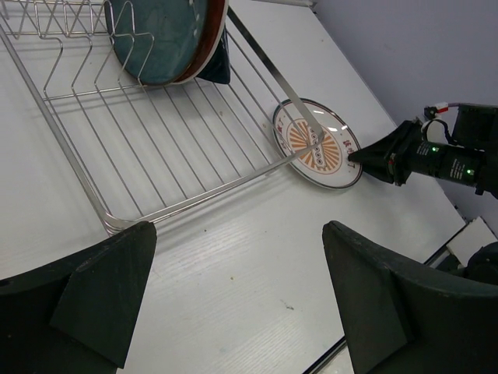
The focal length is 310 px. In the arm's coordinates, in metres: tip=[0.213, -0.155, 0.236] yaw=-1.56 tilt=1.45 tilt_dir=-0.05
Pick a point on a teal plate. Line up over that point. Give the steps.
Teal plate: pixel (175, 22)
Where the gripper would land: (157, 306)
Error right in the image ≈ -0.048 m, after correcting for the viewing angle (in raw pixels, the point is right of the landing spot)
Error up in the image ≈ 0.302 m
Image right, in the arm's axes = (cos(yaw), sin(yaw)) = (cos(-1.56), sin(-1.56)) = (0.011, -1.000)
Image up, in the arm's axes = (-sin(yaw), cos(yaw)) = (1.000, 0.011)
Move = error right · image right + error up · image up = -0.048 · (0.011, -1.000) + 0.302 · (1.000, 0.011) = (0.301, 0.051) m
Target = tip + move = (0.213, -0.155) + (0.301, 0.051) = (0.514, -0.104) m
Length of the move = √(0.301² + 0.051²) = 0.305 m
Already lined up (within 0.02 m)? 0.305 ≥ 0.02, so no
